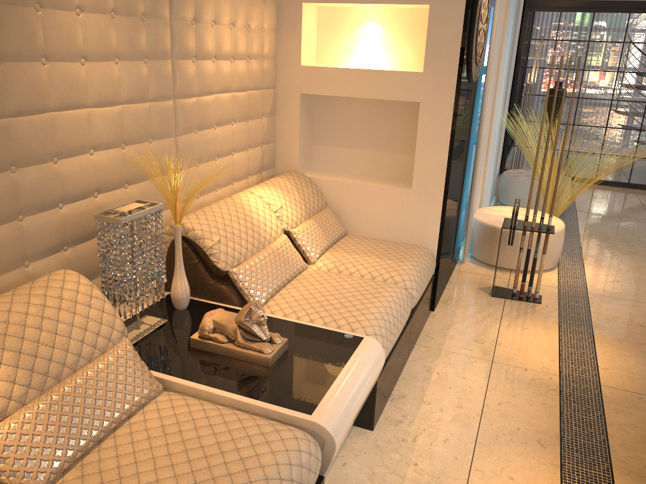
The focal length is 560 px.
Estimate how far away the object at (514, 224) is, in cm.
373.6
